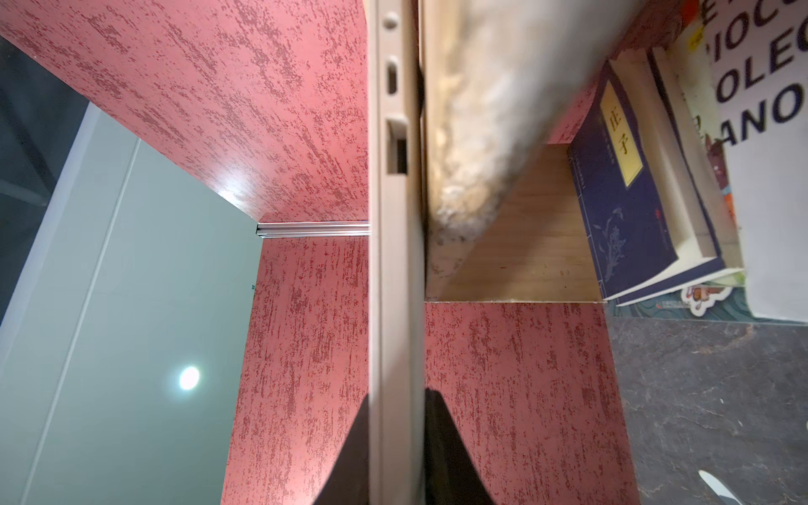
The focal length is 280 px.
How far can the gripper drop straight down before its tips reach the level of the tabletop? 43.9cm
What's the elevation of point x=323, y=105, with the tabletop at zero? 58.1cm
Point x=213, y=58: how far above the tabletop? 69.9cm
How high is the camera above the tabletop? 43.1cm
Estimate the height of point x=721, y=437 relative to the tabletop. 0.0cm
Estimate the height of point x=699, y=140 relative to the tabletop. 23.0cm
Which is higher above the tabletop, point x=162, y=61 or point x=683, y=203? Point x=162, y=61
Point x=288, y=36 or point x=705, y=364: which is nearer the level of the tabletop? Point x=705, y=364
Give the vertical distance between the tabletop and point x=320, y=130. 60.5cm
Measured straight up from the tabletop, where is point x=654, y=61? 23.8cm
